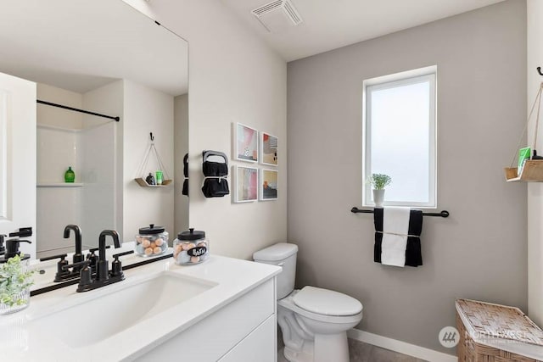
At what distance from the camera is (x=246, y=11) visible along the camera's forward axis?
174cm

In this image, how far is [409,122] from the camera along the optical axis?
2047 millimetres

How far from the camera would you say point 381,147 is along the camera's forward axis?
2.15 m

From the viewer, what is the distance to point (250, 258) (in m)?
1.91

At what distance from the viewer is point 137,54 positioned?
123 cm

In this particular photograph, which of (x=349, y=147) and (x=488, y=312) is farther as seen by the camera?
(x=349, y=147)

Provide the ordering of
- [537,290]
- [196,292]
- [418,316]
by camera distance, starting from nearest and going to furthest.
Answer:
1. [196,292]
2. [537,290]
3. [418,316]

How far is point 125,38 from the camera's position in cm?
117

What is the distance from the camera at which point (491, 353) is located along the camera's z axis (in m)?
1.28

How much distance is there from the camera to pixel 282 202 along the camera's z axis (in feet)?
7.70

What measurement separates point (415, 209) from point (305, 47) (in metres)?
1.54

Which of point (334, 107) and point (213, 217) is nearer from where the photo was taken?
point (213, 217)

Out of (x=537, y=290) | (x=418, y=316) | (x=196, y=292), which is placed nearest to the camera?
(x=196, y=292)

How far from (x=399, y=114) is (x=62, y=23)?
6.93 feet

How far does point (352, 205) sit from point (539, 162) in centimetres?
110

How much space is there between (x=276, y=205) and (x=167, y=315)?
1557mm

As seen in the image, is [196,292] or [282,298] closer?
[196,292]

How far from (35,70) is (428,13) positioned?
7.24 ft

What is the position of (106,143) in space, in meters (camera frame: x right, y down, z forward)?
(-0.68, -0.15, 1.08)

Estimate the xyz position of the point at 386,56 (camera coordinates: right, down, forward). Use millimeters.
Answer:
(883, -958, 2018)

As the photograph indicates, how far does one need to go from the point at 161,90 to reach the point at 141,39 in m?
0.23

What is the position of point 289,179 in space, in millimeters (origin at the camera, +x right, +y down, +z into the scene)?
(168, -16, 2424)

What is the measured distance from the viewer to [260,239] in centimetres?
203
